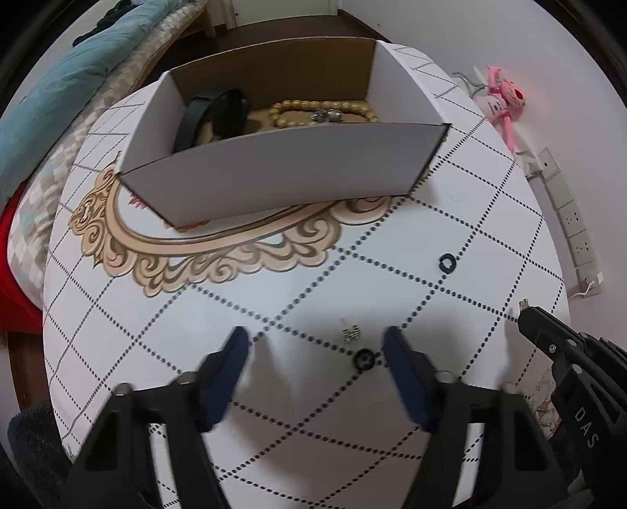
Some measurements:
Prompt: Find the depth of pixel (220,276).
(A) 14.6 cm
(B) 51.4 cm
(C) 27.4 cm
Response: (A) 14.6 cm

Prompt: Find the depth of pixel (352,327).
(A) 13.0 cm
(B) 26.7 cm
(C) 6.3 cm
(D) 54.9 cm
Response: (A) 13.0 cm

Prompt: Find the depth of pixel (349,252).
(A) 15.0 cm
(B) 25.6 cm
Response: (A) 15.0 cm

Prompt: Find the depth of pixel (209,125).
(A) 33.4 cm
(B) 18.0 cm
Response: (B) 18.0 cm

